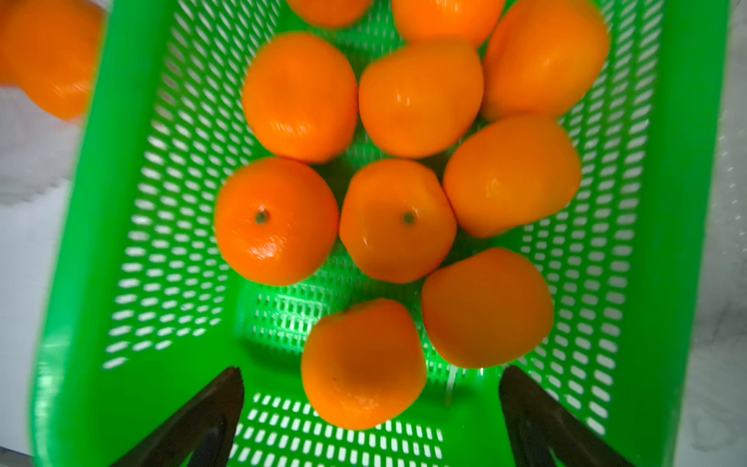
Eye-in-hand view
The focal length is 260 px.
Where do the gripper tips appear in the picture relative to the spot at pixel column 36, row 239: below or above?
The gripper tips appear below the spot at pixel column 36, row 239 in the picture.

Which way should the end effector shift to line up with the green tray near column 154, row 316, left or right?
Left for the green tray near column 154, row 316.

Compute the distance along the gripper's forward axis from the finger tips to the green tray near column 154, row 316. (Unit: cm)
4.4 centimeters.

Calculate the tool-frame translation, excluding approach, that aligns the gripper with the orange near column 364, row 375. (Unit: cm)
The gripper should go 0.5 centimeters to the left and 3.6 centimeters down.

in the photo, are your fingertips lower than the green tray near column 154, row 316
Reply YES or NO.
YES.

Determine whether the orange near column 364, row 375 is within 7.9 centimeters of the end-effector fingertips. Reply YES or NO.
YES

